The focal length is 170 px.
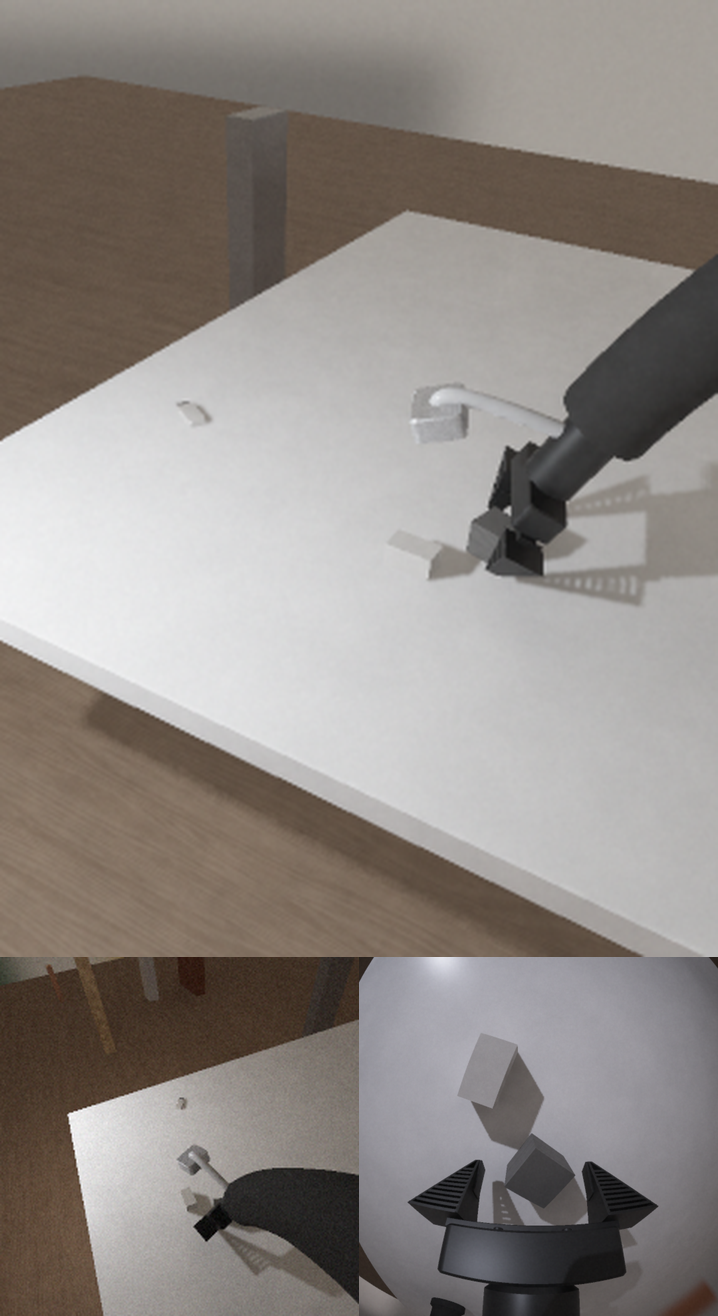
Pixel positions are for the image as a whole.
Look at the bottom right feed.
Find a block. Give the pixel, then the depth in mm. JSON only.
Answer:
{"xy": [537, 1171], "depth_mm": 105}

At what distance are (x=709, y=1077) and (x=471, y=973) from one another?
0.956 feet

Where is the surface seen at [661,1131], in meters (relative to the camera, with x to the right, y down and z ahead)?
(0.129, -0.005, 0.147)

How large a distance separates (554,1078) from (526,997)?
0.07 m

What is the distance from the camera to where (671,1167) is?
0.16 m

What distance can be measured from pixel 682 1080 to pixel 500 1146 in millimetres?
201

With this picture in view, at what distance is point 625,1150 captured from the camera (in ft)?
0.48

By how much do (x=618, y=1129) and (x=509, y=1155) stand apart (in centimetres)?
9.7

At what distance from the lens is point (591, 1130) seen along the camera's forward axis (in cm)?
13.7

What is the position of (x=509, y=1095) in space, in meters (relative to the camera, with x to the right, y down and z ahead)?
(-0.021, -0.030, 0.122)

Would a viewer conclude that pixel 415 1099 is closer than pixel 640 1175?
Yes

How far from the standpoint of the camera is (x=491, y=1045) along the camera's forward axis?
0.297 ft

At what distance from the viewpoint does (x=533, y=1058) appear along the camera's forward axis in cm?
11.6

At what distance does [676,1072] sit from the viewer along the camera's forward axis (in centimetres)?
13.0

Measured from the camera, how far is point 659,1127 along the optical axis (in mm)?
145

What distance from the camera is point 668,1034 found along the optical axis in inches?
4.65

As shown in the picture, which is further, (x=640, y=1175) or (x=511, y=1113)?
(x=640, y=1175)
